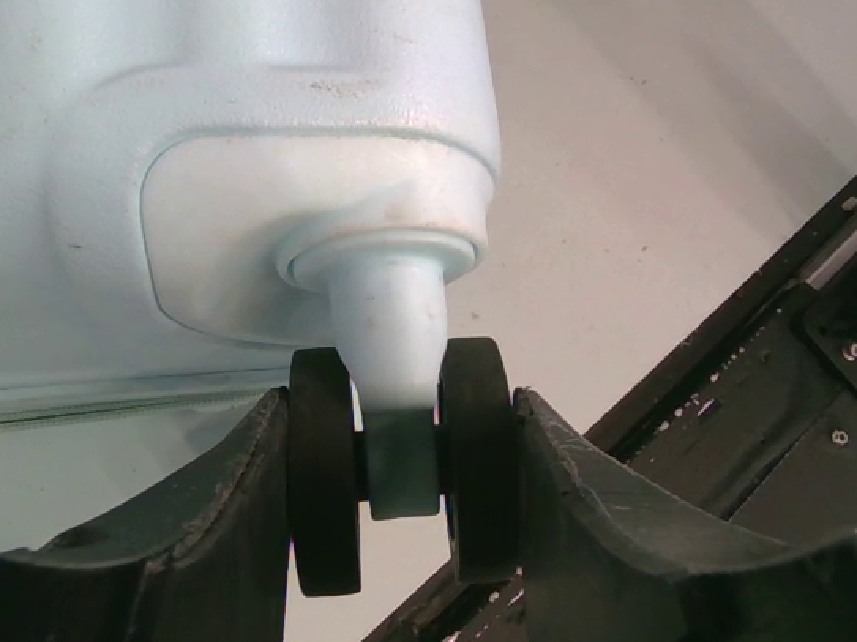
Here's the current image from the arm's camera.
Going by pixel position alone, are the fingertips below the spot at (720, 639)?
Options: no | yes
no
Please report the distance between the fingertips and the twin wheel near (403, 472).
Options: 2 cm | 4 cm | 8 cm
2 cm
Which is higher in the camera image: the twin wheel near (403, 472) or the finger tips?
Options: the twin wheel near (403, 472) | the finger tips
the finger tips
